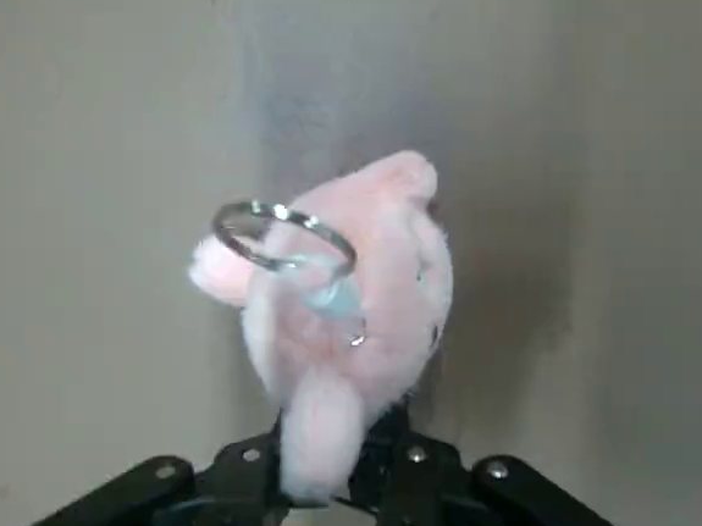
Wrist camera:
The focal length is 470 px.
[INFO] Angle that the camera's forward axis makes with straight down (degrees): 8
